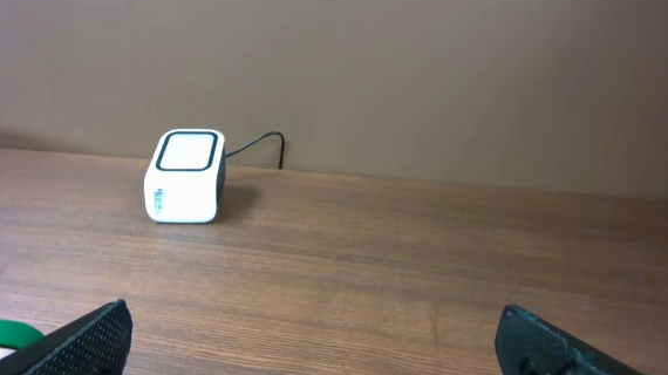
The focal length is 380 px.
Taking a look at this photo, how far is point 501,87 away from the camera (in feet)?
1.828

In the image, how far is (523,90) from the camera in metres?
0.557

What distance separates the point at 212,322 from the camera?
0.333 metres

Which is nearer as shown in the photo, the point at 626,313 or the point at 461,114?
the point at 626,313

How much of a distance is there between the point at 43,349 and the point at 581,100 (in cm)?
65.5

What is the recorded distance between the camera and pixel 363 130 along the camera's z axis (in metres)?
0.604

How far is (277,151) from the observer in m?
0.635

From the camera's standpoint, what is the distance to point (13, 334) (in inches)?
9.17

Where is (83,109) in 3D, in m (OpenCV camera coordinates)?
(-0.436, -0.136, 0.633)

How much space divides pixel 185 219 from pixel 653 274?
54.7 cm

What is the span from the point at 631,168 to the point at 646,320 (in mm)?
312

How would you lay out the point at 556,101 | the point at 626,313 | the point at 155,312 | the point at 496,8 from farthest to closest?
the point at 556,101 > the point at 496,8 > the point at 626,313 > the point at 155,312

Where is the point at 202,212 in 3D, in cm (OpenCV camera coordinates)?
(-16.7, 3.2, 47.1)

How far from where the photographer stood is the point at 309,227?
19.13 inches

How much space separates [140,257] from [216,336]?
0.155 meters

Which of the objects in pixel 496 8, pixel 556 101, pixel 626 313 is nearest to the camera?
pixel 626 313

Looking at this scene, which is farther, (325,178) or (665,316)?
(325,178)

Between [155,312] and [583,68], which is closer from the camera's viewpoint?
[155,312]

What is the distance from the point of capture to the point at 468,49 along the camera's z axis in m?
0.537

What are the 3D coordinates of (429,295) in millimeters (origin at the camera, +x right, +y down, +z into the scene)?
(94, 108, 384)

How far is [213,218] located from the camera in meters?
0.490

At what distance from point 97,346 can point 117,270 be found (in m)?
0.362

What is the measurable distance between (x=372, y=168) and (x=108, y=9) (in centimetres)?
47.7
